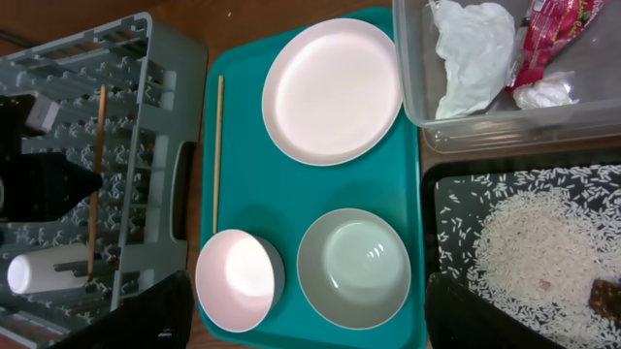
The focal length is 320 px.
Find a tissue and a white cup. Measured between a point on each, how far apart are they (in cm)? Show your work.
Tissue: at (473, 53), depth: about 30.4 cm
White cup: at (28, 274), depth: about 45.6 cm
Difference across the image: about 62.8 cm
Depth difference = 45.6 - 30.4 = 15.2 cm
Straight-line distance = sqrt(difference across the image^2 + depth difference^2) = sqrt(62.8^2 + 15.2^2) = 64.6 cm
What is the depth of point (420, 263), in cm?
32.5
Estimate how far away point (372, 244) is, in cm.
35.5
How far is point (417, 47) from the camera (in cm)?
31.4
